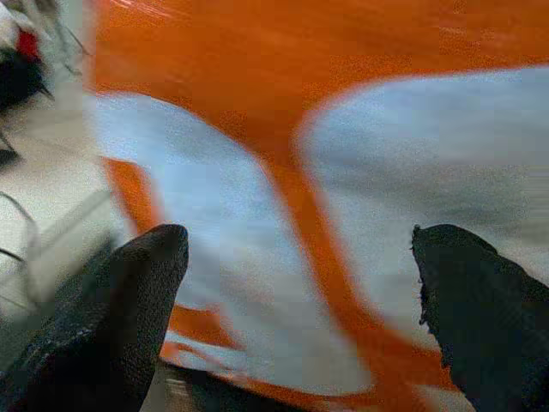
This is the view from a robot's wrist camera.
### closest to cam between pixel <97, 390> and pixel <123, 188>?
pixel <97, 390>

### I'd like the distance from the camera to pixel <479, 376>. In meters, please.
0.07

### what is distance of pixel <500, 324> to the camera
In meters, please.
0.07

### Depth of pixel <455, 303> from the viewer (meters)?
0.08

### camera to pixel <171, 239> distance pls
In meters, please.
0.09

### Work out how far pixel <486, 361> is from the camera's viewpoint. In meters, please.
0.07

### Estimate how far pixel <123, 188> lies from pixel <486, 361> in the physical scene. In meters, please.
0.17

### Say how far pixel <97, 390> is from pixel <455, 303>. In meters, please.
0.08

